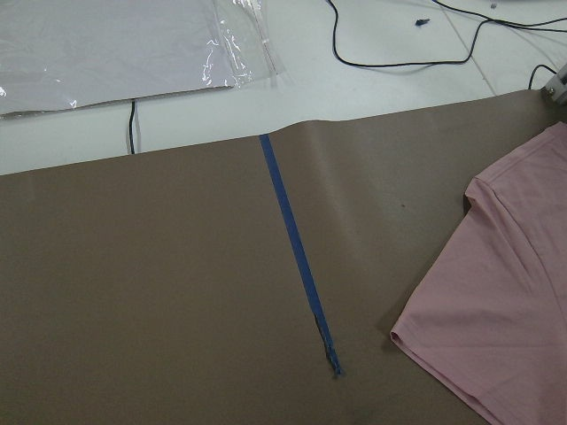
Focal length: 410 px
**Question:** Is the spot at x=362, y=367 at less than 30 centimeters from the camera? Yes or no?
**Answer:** no

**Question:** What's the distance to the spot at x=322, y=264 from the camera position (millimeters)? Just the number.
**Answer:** 393

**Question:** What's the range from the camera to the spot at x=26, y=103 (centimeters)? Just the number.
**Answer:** 55.8

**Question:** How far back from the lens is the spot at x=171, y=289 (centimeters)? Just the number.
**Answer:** 36.8

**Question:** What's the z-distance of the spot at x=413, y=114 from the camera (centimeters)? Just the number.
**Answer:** 48.5

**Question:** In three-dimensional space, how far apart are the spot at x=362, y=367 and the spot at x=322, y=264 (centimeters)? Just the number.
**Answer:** 9.7

